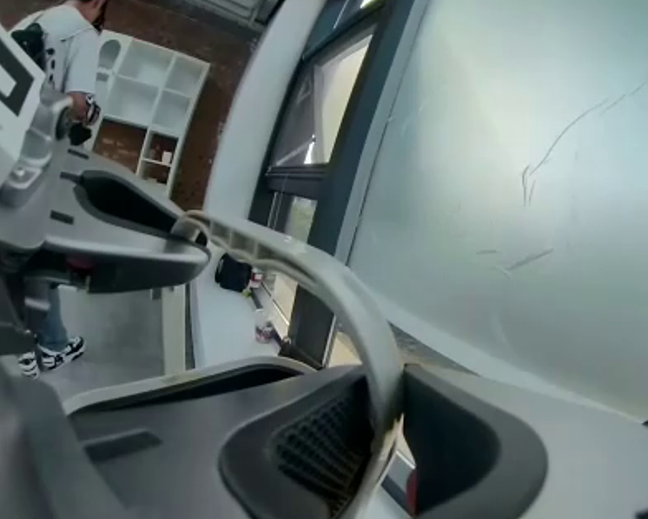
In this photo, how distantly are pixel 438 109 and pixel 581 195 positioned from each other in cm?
41.1

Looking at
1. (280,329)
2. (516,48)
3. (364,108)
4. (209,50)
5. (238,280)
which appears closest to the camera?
(516,48)

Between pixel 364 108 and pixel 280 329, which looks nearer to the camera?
pixel 364 108

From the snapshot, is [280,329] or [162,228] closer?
[162,228]

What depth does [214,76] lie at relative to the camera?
197.5 centimetres

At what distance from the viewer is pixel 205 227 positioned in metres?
0.154

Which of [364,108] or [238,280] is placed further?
[238,280]

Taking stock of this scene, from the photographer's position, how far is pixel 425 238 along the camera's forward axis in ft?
1.740

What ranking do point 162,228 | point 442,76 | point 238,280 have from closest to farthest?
point 162,228 < point 442,76 < point 238,280

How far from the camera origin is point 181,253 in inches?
6.07

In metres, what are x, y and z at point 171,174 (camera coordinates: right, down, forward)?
(-1.273, -0.658, 1.937)

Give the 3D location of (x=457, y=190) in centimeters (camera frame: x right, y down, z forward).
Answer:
(27.7, -14.7, 46.4)

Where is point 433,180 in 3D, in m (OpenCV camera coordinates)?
(0.248, -0.184, 0.521)

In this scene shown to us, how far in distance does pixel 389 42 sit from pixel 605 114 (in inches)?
26.15

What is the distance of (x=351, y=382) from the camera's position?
0.088m

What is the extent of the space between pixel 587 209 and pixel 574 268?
0.326 ft

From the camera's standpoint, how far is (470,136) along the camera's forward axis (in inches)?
17.29

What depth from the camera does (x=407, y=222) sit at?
23.03 inches

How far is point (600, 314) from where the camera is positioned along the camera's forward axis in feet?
0.712

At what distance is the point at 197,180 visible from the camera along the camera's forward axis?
2.233 meters

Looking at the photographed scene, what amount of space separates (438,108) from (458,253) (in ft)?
1.262

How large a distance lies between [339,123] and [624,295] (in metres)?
1.124

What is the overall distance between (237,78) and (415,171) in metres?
2.352
